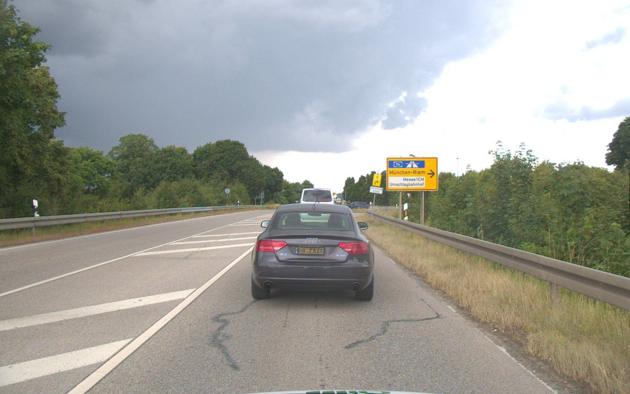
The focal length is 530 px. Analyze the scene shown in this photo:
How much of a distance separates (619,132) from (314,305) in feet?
99.5

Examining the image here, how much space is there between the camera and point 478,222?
16252mm

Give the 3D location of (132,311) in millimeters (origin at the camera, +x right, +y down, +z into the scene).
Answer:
(-2493, 1489, 7017)

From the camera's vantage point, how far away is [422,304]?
769cm

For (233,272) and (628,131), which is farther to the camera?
(628,131)

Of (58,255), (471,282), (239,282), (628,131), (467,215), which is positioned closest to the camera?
(471,282)

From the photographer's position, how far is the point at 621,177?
27685 mm

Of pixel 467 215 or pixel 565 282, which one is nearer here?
pixel 565 282

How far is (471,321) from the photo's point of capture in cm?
665

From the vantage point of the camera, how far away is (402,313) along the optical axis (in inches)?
275

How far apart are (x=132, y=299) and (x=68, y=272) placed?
3.43m

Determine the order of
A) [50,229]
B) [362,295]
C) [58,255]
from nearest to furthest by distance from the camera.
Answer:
[362,295] → [58,255] → [50,229]

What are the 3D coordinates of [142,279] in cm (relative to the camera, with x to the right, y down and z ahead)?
(-322, 148, 961)

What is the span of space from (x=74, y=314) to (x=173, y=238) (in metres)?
12.4

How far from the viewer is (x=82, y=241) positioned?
57.5 ft

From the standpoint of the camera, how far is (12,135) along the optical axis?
18.6 m

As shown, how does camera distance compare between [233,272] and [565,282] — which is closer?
[565,282]

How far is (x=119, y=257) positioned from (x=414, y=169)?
15.2 metres

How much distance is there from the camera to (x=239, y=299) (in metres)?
7.86

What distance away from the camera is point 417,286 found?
9.18 meters

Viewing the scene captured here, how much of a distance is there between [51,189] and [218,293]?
22787 millimetres

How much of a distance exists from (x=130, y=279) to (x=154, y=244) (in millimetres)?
7271

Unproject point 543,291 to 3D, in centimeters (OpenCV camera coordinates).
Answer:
(306, 127, 724)
